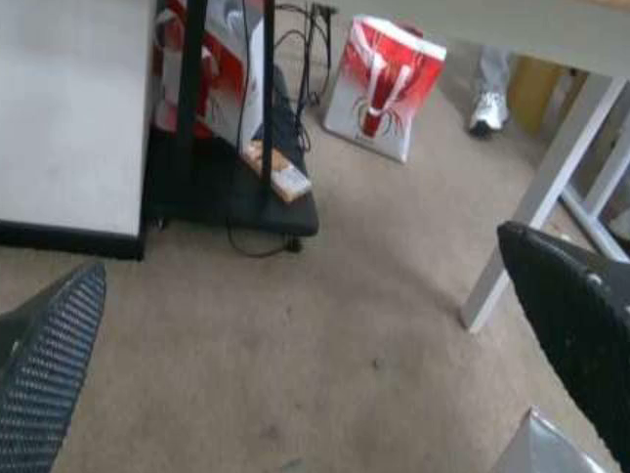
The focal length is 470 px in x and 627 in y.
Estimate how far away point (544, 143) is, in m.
2.002
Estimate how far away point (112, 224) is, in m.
1.001
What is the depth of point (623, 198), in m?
1.553
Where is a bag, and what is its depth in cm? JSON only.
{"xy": [391, 68], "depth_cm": 145.8}
